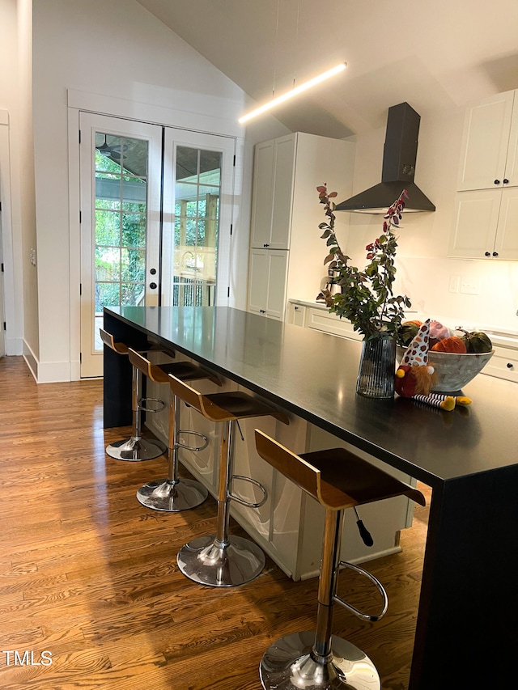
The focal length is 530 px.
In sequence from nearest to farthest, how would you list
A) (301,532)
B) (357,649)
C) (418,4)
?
1. (357,649)
2. (301,532)
3. (418,4)

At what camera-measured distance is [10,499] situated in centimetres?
273

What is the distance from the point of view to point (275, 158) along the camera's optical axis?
521 centimetres

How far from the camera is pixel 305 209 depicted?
201 inches

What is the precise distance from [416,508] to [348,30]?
331 centimetres

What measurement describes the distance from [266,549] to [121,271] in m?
3.50

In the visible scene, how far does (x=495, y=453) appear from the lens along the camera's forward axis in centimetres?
124

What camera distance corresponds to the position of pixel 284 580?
216 centimetres

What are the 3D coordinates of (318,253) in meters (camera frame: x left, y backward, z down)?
(-0.60, -5.25, -0.92)

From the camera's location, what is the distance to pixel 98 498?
109 inches

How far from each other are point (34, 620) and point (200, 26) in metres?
4.78

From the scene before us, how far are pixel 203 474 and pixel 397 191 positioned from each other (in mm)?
2864

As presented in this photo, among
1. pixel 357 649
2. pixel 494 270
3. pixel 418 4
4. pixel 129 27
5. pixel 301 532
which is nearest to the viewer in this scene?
pixel 357 649

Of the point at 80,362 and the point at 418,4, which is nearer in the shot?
the point at 418,4

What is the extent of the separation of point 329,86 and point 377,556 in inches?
155

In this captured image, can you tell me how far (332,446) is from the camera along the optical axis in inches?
82.3

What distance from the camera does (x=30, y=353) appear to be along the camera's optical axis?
548cm

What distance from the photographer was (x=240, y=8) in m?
4.24

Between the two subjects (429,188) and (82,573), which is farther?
(429,188)

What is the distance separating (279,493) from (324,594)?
2.24 feet

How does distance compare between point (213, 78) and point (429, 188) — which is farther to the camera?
point (213, 78)

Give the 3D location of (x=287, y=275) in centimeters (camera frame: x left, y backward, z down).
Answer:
(-28, -514, -68)

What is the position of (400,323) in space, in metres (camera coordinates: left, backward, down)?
(-0.44, -1.62, -0.07)
